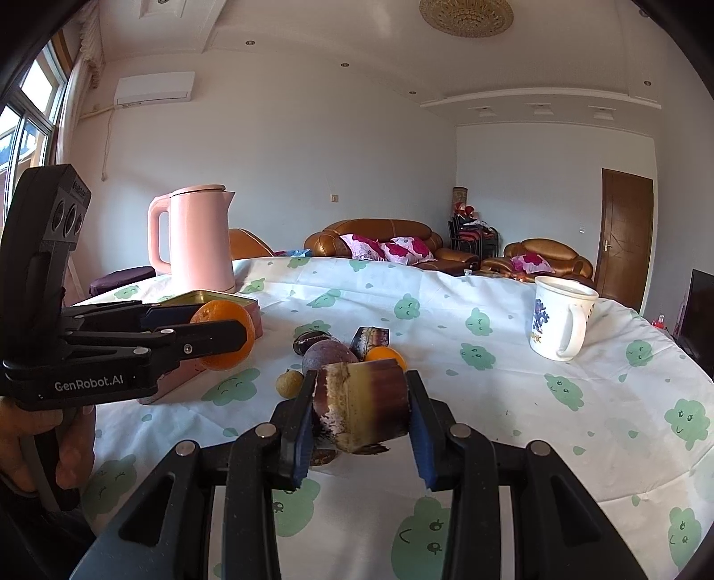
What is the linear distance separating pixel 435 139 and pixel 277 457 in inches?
190.83

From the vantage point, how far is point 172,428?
6.78 inches

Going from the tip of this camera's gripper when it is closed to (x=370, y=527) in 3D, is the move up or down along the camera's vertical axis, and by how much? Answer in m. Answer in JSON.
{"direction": "down", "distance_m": 0.088}

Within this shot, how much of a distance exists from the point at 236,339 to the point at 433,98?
178.03 inches

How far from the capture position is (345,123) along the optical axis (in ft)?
9.194

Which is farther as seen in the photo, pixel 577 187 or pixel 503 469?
pixel 577 187

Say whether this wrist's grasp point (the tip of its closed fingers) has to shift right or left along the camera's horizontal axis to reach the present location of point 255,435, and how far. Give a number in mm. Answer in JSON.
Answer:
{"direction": "left", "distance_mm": 33}

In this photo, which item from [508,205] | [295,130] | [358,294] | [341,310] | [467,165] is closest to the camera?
[341,310]

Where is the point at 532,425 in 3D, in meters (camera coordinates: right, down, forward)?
(0.151, 0.104, 0.189)

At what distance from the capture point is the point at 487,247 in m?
3.819

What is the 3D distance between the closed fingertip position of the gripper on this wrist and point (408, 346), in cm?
21.2

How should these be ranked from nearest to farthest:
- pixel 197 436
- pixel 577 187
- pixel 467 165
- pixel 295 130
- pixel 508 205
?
pixel 197 436
pixel 295 130
pixel 577 187
pixel 508 205
pixel 467 165

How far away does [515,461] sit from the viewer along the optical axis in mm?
62

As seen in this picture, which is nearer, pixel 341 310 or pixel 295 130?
pixel 341 310

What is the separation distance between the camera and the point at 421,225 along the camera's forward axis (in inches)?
145.24

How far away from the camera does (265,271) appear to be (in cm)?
57.4

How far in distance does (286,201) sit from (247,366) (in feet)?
9.076

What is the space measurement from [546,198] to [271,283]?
429.6 cm

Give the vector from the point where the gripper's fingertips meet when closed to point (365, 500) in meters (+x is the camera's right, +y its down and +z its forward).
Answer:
(0.002, 0.081, 0.007)

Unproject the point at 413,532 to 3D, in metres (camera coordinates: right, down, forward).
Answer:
(0.030, 0.127, 0.113)

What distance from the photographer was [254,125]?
2189 millimetres

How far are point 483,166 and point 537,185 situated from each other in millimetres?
1016

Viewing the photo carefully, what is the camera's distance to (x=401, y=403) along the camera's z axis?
98 millimetres

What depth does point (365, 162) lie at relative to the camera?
314.6 cm

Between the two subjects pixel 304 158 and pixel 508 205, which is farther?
pixel 508 205

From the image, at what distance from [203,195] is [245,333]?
1.382ft

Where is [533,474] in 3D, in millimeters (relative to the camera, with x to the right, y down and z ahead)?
(47, 45, 53)
